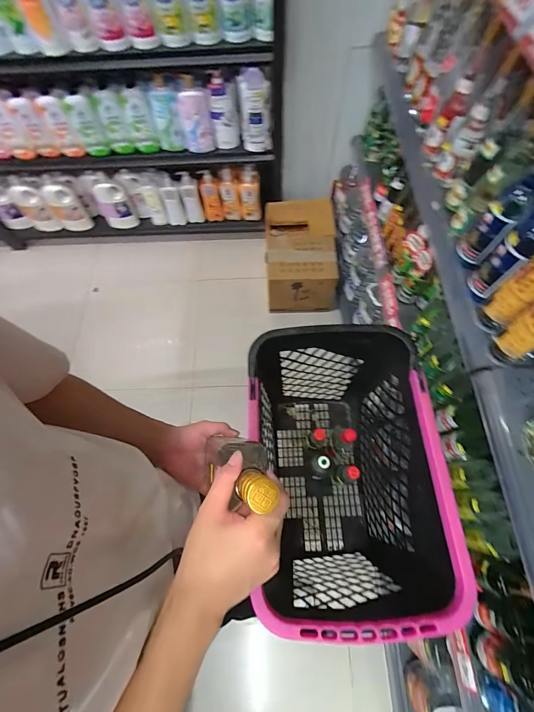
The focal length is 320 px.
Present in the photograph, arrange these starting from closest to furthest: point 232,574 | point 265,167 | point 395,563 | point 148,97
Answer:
point 232,574 < point 395,563 < point 148,97 < point 265,167

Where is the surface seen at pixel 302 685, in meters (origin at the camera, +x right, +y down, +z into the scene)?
(0.120, 1.112, 1.080)

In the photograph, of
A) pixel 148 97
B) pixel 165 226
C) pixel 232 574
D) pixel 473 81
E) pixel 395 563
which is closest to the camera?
pixel 232 574

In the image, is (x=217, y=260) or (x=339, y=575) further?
(x=217, y=260)

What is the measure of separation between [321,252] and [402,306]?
484mm

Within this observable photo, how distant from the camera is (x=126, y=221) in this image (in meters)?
1.544

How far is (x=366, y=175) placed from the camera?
1212mm

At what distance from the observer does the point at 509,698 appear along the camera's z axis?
59.5 centimetres

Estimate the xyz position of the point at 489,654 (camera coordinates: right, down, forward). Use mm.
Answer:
(431, 579, 621)

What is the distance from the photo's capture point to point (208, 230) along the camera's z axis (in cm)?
162.9

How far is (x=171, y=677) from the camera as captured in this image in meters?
0.269

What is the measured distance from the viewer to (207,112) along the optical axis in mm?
1153

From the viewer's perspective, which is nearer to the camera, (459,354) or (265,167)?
(459,354)

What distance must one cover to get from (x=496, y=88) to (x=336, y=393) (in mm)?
789

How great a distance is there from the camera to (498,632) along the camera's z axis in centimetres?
62.8

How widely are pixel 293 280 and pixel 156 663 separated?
1.218 m

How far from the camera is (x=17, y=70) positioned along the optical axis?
996 millimetres

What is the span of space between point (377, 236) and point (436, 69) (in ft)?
1.511

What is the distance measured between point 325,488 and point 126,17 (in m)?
1.466

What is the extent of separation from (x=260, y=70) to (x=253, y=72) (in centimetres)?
2.6

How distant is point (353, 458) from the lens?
977 mm

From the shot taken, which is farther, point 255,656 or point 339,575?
point 255,656

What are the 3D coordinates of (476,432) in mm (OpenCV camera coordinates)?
(446, 162, 681)
